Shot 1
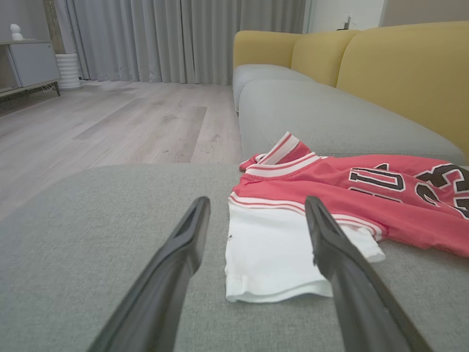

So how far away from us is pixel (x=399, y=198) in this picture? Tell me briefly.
Close to 24.1 cm.
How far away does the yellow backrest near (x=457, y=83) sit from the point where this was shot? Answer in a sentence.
That's 64.4 cm.
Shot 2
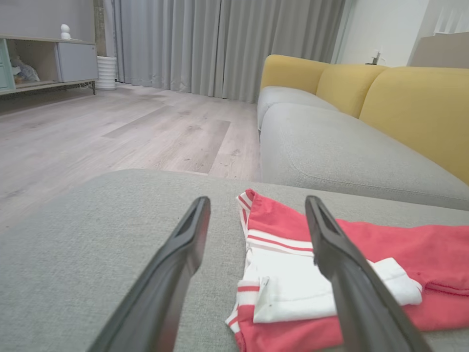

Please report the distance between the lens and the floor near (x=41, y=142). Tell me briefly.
134.7 cm, roughly.
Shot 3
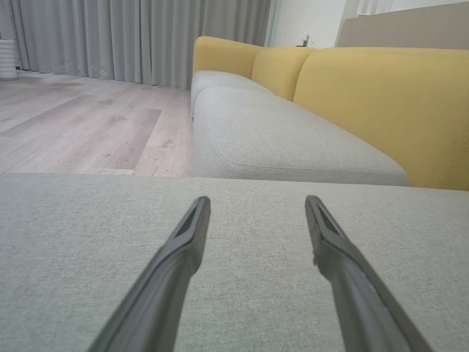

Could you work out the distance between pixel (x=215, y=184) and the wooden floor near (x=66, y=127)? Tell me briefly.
About 150.9 cm apart.
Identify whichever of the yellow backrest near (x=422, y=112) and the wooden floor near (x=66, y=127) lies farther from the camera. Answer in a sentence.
The more distant is the wooden floor.
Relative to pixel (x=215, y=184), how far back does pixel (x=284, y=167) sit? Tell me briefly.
Approximately 18.7 cm.
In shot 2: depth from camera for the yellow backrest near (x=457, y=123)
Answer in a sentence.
It's roughly 72.8 cm from the lens.
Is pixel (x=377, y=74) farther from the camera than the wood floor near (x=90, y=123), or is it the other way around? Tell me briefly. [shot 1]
The wood floor near (x=90, y=123), I'd say.
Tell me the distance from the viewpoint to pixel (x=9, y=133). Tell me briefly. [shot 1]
Approximately 151.5 cm.
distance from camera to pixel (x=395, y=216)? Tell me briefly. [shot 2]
Somewhere near 33.6 cm.
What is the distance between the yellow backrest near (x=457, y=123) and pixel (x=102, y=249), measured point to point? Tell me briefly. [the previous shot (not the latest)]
Approximately 103.8 cm.
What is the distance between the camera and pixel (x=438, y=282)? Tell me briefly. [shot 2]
Close to 19.3 cm.
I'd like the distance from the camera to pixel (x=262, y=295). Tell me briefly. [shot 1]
Roughly 16.5 cm.
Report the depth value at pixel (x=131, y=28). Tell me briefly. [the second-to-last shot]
Looks like 323.2 cm.
